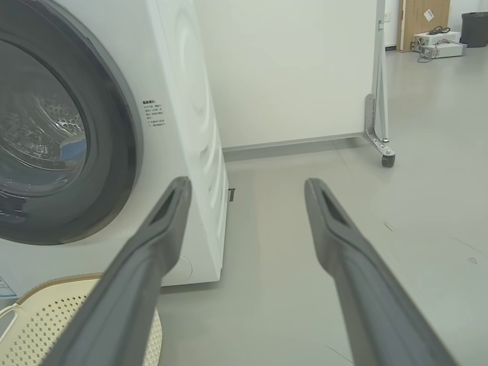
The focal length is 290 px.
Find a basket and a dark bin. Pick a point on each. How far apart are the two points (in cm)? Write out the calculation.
Basket: pixel (45, 308), depth: about 58.9 cm
Dark bin: pixel (477, 21), depth: about 233.6 cm
Difference in the image plane: about 287.5 cm
Depth difference = 233.6 - 58.9 = 174.7 cm
Distance = sqrt(difference in the image plane^2 + depth difference^2) = sqrt(287.5^2 + 174.7^2) = 336.4 cm
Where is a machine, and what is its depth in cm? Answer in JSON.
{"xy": [35, 90], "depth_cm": 50.8}
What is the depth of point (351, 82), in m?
1.064
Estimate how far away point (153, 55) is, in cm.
43.4
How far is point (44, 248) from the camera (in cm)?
62.5
